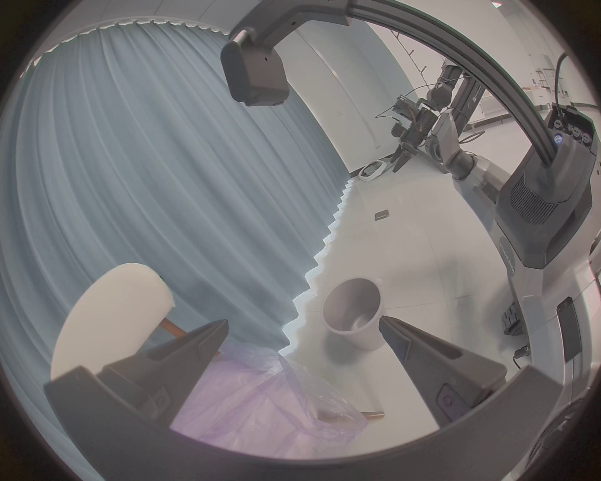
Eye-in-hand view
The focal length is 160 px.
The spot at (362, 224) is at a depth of 1.26 m.
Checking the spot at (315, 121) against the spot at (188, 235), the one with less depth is the spot at (188, 235).
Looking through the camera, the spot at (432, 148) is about 0.33 m away.
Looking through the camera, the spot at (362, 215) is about 1.37 m away.
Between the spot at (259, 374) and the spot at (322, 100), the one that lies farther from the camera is the spot at (322, 100).
